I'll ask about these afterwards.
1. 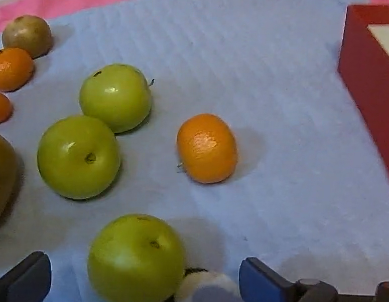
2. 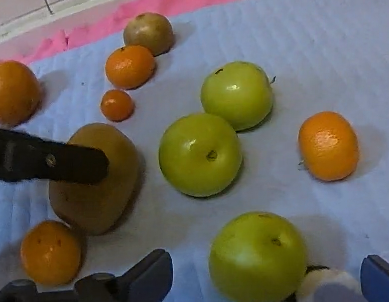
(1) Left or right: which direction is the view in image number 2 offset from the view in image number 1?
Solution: left
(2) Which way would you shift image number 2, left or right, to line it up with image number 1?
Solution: left
